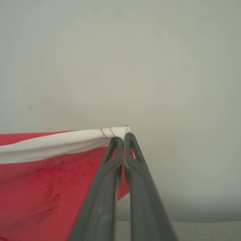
Operator: Depth of the spot at pixel [237, 102] from the viewer?
(A) 15 centimeters (B) 27 centimeters
Robot: (B)
Operator: Depth of the spot at pixel [163, 34] from the viewer?
(A) 26 centimeters (B) 15 centimeters
Robot: (A)
Operator: Depth of the spot at pixel [15, 103] from the viewer?
(A) 37 centimeters (B) 4 centimeters (C) 9 centimeters (D) 18 centimeters
Robot: (A)
Operator: Depth of the spot at pixel [60, 50] from the viewer?
(A) 30 centimeters (B) 270 centimeters (C) 130 centimeters (D) 62 centimeters
Robot: (A)
Operator: Depth of the spot at pixel [10, 68] from the viewer?
(A) 69 centimeters (B) 33 centimeters
Robot: (B)
